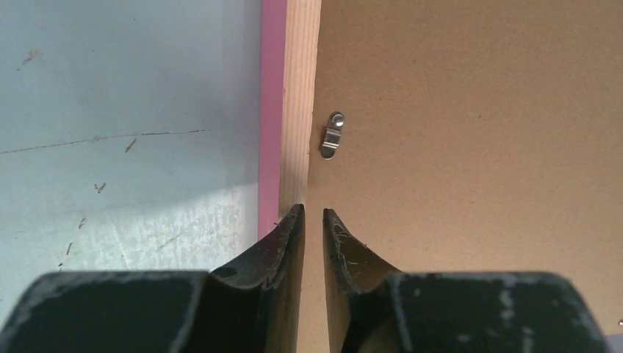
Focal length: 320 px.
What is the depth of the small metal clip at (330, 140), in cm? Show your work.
Actual span ~ 2.5 cm
Edges: (325, 159), (339, 112)
Apparent span = sqrt((339 - 325)**2 + (159 - 112)**2) = 49 px
Distance from the camera = focal length * actual span / apparent span = 320 * 2.5 / 49 = 16.3 cm
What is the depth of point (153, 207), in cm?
13.3
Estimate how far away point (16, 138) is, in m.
0.099
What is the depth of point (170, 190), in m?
0.134
